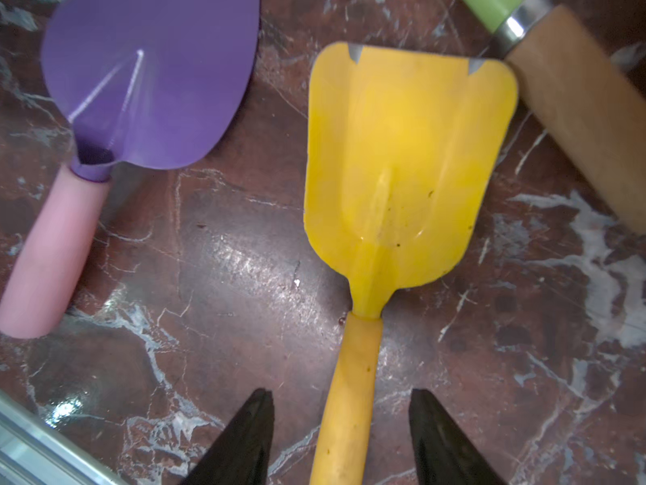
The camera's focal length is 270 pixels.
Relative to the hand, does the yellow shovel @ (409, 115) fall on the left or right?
Compared with the jaws, the yellow shovel @ (409, 115) is off to the right.
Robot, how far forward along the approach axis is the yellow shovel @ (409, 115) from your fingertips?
The forward offset of the yellow shovel @ (409, 115) from the gripper's fingertips along the approach axis is 5.2cm.
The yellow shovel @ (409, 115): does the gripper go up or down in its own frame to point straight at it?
In the end effector's frame, the vertical direction toward the yellow shovel @ (409, 115) is up.
